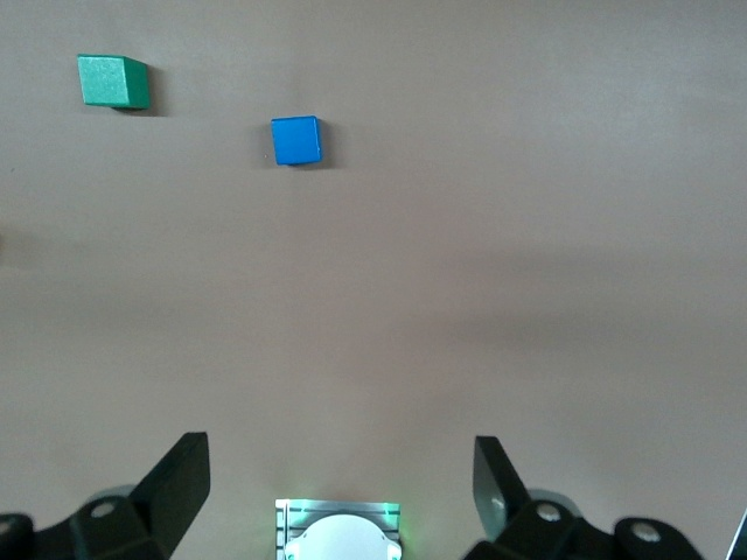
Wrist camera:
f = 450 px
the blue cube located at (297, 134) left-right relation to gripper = left
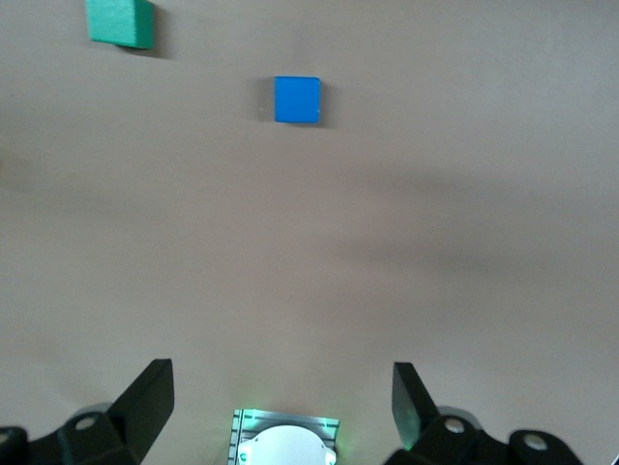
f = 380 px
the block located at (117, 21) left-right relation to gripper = left
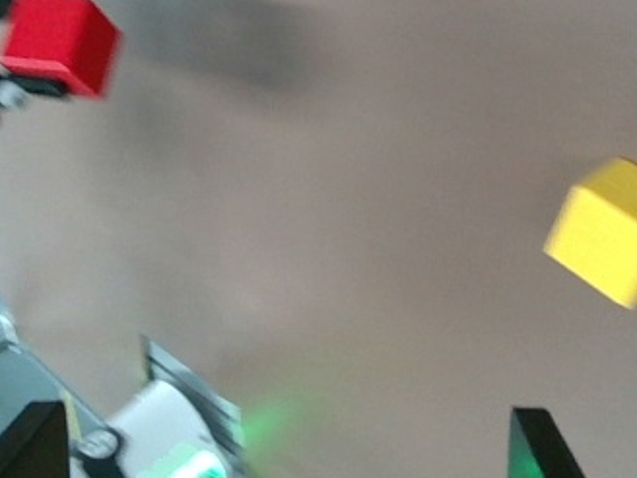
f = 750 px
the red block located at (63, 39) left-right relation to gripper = left
